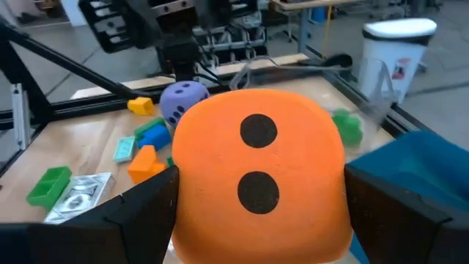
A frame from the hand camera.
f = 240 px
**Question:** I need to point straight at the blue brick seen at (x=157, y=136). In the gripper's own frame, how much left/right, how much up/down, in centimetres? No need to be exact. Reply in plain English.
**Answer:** In the gripper's own frame, pointing the fingers straight at the blue brick seen at (x=157, y=136) calls for a shift of 16 centimetres left and 11 centimetres down.

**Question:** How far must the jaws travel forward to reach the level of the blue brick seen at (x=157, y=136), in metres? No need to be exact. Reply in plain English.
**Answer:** Depth-wise, along the approach, the blue brick seen at (x=157, y=136) lies in front of the fingers by 0.32 metres.

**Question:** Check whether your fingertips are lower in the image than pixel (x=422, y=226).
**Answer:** No.

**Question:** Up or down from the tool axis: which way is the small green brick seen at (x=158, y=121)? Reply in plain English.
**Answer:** In the gripper frame, pointing straight at the small green brick seen at (x=158, y=121) requires the gripper to move down.

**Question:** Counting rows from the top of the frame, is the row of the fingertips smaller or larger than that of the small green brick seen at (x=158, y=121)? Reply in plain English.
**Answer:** The row number is larger for the fingertips.

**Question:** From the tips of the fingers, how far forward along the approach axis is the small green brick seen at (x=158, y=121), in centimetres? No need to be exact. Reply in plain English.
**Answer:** Along the tool axis, the small green brick seen at (x=158, y=121) sits beyond the tool tip by 36 centimetres.

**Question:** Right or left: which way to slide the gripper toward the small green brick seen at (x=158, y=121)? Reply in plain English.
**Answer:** In this image, the small green brick seen at (x=158, y=121) sits on the gripper's left.

